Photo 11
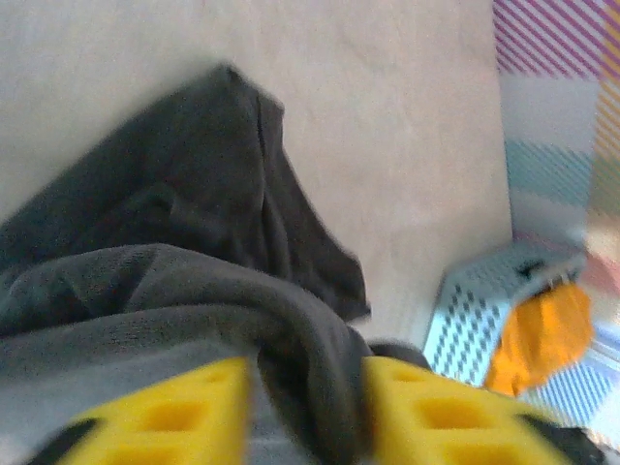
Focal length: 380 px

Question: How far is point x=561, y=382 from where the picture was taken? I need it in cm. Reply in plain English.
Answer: It's 64.8 cm away.

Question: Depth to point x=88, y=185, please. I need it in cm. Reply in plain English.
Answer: Its depth is about 17.7 cm.

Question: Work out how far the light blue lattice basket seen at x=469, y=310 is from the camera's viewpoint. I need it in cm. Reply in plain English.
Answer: Around 42.2 cm.

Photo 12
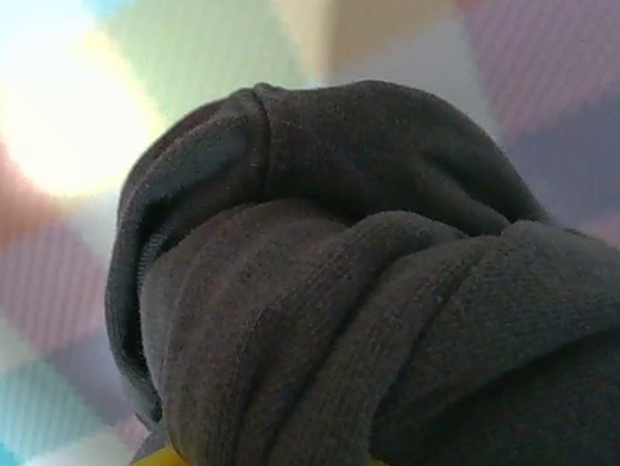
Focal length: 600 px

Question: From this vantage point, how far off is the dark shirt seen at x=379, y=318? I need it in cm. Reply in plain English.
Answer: It's roughly 7.4 cm from the lens.

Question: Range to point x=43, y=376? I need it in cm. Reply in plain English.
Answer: It's about 43.7 cm away.

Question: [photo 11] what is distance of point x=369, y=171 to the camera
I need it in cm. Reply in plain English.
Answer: Depth: 30.3 cm.

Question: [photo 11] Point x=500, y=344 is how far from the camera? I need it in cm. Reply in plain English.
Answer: That's 39.8 cm.

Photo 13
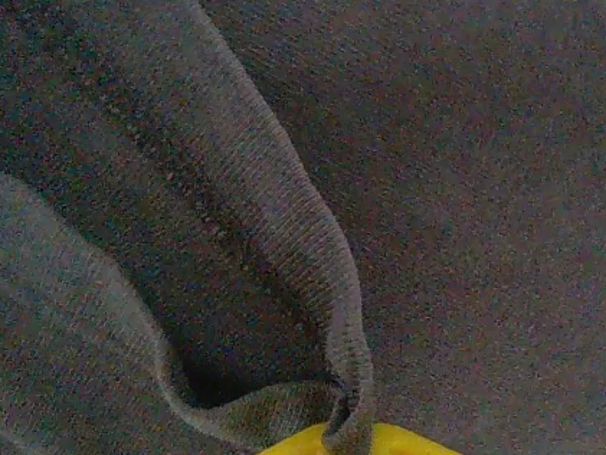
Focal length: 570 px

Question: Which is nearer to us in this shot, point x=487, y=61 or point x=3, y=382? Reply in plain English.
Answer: Point x=487, y=61 is closer.

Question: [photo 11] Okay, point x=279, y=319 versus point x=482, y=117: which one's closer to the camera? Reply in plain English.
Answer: Point x=279, y=319, I think.

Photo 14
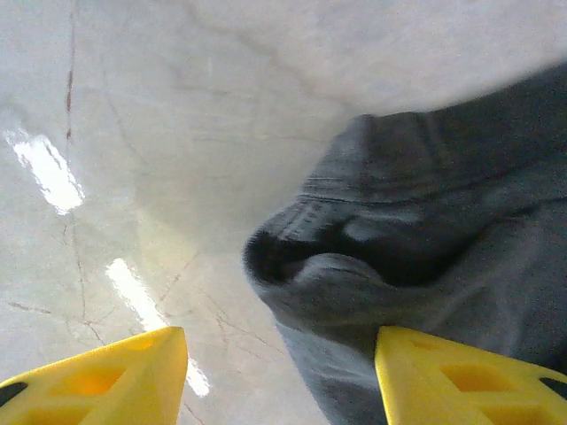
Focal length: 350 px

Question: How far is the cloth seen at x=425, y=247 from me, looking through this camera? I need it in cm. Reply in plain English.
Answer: About 10.0 cm.

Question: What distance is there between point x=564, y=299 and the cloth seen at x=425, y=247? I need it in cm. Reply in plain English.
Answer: About 6.1 cm apart.

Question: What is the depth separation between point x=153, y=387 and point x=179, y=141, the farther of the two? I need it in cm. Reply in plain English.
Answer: Approximately 2.8 cm.

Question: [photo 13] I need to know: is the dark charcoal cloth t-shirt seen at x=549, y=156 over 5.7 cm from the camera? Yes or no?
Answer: Yes.

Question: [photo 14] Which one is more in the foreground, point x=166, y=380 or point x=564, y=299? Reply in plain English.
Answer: Going with point x=166, y=380.

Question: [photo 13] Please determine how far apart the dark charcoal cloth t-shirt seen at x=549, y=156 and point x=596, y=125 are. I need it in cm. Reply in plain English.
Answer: Close to 0.9 cm.

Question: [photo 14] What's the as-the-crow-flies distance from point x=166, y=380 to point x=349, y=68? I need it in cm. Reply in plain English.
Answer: Around 9.3 cm, point to point.

